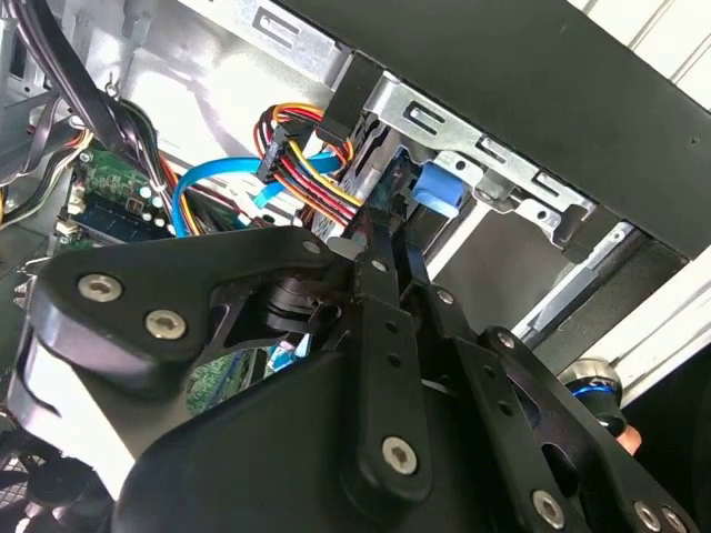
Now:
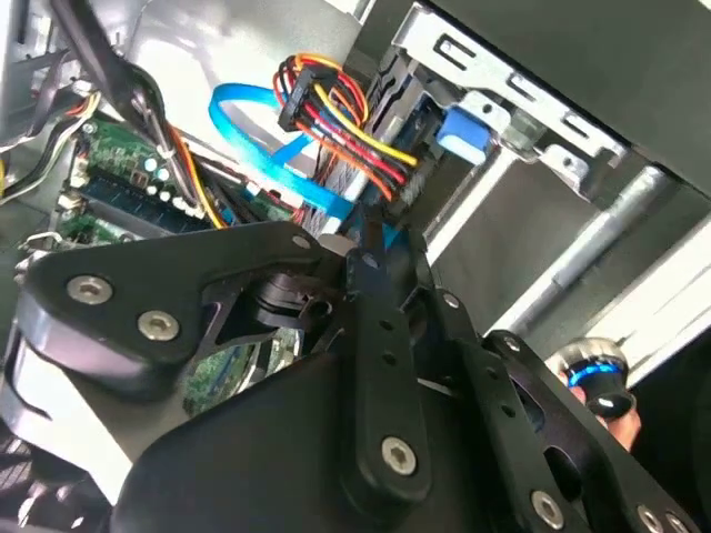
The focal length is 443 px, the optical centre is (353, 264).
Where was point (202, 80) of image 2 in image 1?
[196, 109]
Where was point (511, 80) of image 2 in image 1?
[480, 143]
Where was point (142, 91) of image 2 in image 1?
[134, 128]
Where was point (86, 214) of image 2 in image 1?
[82, 239]
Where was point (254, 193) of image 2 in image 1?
[246, 224]
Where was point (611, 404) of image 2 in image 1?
[607, 424]
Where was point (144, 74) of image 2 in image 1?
[136, 111]
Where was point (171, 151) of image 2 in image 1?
[163, 185]
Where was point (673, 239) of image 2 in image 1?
[645, 290]
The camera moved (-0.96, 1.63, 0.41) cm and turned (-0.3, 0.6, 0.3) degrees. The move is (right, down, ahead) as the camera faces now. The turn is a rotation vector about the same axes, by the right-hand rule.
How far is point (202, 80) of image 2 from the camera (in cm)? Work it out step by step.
In image 1: (196, 109)
Lens distortion: small
With the camera's turn undone = (196, 109) rotated by (0.3, -0.6, -0.3) degrees = (190, 107)
Shift in y = 107 − 80 = 27 px
Pixels from centre = 107 − 264 = -157 px
Depth = (focal length × move down − pixels from centre × move ahead) / shift = (443 × 1.63 − (-157) × 0.41) / 27 = (722.09 − (-64.37)) / 27 = 786.46 / 27 = 29.1 cm
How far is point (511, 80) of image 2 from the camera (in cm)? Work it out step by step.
In image 1: (480, 143)
Lens distortion: small
With the camera's turn undone = (480, 143) rotated by (0.3, -0.6, -0.3) degrees = (475, 140)
Shift in y = 140 − 80 = 60 px
Pixels from centre = 140 − 264 = -124 px
Depth = (focal length × move down − pixels from centre × move ahead) / shift = (443 × 1.63 − (-124) × 0.41) / 60 = (722.09 − (-50.84)) / 60 = 772.93 / 60 = 12.9 cm
